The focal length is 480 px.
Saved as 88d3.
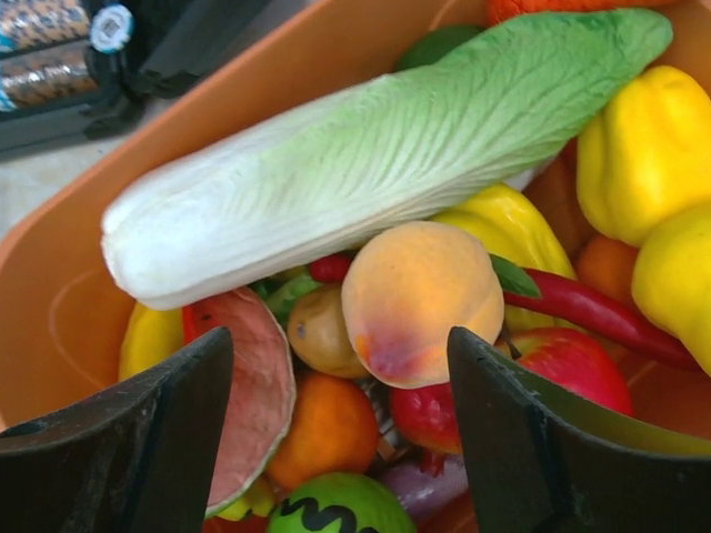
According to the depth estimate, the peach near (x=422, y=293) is 8.0 inches from the camera.
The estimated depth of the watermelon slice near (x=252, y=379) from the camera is 10.3 inches.
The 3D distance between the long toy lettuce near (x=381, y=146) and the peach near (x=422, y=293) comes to 2.9 inches.
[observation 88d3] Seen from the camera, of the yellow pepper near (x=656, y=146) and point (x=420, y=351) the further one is the yellow pepper near (x=656, y=146).
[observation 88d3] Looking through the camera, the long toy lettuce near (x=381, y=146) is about 8.9 inches away.
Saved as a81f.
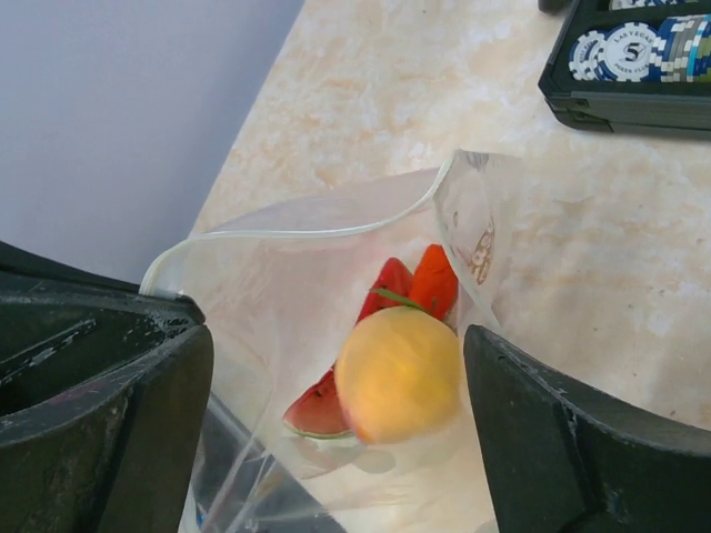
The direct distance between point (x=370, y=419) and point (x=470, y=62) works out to 13.9 inches.
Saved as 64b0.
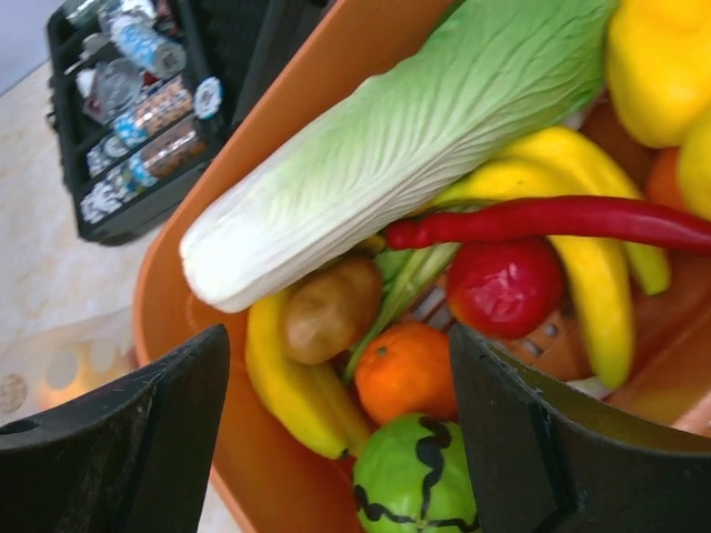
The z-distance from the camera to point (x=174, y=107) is 18.9 inches.
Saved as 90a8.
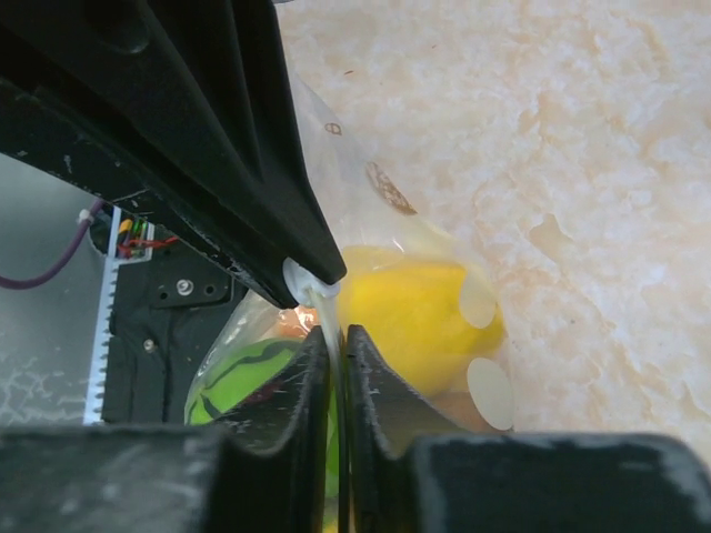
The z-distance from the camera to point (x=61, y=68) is 3.1 inches.
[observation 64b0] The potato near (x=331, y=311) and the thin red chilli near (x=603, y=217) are 6.6 inches apart.
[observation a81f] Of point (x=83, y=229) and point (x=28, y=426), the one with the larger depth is point (x=83, y=229).
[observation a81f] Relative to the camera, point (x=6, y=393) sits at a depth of 6.3 inches.
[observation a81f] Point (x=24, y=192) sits 22.1 inches from the camera.
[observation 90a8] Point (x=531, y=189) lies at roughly 15.6 inches from the camera.
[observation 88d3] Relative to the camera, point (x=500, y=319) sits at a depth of 8.7 inches.
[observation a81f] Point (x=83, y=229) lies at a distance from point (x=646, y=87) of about 24.7 inches.
